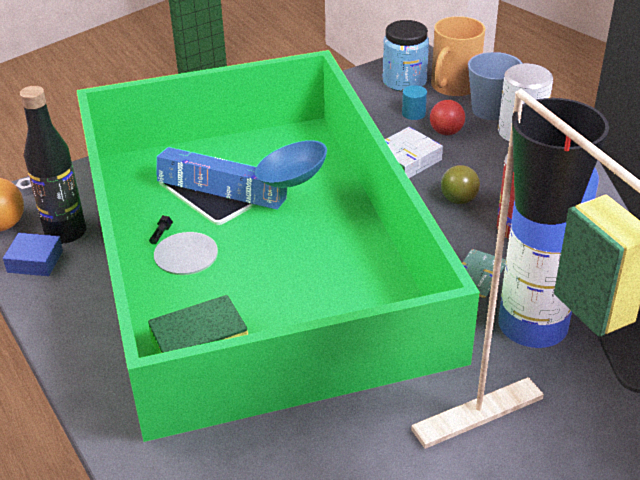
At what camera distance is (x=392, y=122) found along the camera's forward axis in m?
1.59

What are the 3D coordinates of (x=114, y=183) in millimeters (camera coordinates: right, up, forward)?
(-315, 87, 1469)

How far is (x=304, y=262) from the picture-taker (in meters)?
1.32

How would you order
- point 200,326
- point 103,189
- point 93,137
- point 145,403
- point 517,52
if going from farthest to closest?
point 517,52 > point 93,137 > point 103,189 > point 200,326 > point 145,403

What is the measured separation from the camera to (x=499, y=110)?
1.58 metres

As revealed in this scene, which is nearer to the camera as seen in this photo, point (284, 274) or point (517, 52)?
point (284, 274)

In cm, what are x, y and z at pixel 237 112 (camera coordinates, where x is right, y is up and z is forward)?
(-13.3, 20.6, 154.7)

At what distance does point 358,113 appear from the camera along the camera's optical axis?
139.3 cm

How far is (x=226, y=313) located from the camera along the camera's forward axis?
1188 millimetres

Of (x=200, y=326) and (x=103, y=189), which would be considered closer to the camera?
(x=200, y=326)

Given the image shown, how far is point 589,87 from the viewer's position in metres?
3.40

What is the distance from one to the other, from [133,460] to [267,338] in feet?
0.68

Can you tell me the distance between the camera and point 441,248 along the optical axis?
115.3 centimetres

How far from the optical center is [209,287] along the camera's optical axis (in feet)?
4.21

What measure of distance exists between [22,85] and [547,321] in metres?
2.78

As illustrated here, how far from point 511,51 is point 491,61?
6.902ft

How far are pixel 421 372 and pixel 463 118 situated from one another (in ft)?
1.74

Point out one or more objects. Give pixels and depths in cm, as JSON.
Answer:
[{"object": "box", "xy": [217, 177], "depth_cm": 140.4}, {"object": "cup", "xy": [486, 87], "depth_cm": 154.4}]
